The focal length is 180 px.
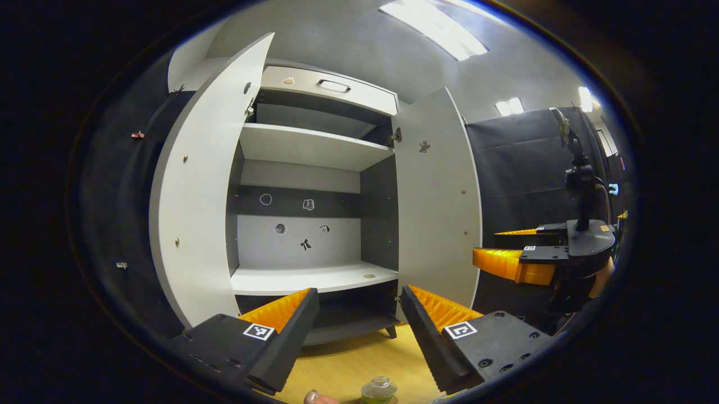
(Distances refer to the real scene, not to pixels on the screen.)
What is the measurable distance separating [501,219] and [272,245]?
1.205 meters

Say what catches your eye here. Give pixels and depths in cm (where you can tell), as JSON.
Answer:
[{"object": "cabinet", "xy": [314, 224], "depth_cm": 67.5}, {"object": "wooden table", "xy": [348, 367]}]

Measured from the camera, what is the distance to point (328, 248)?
687 mm

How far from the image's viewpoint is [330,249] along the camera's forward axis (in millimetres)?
690

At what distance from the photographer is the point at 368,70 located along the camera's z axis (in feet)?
4.551

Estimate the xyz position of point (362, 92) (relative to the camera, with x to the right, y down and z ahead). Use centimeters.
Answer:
(1.6, -45.4, 52.4)

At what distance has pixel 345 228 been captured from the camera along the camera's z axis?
2.396 feet

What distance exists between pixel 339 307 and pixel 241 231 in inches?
19.73

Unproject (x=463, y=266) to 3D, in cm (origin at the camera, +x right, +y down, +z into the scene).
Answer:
(23.4, 15.6, 32.7)

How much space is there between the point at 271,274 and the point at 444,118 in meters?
0.703

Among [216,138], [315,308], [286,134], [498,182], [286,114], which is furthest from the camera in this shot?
[498,182]

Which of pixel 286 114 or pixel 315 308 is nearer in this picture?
pixel 315 308

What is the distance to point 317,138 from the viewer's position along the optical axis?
47.8 cm

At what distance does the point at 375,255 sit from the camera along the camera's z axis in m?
0.652

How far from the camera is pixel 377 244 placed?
64.2 cm

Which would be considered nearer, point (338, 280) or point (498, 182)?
point (338, 280)

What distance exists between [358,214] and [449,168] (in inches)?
18.31

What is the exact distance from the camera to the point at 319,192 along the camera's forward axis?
2.295 ft
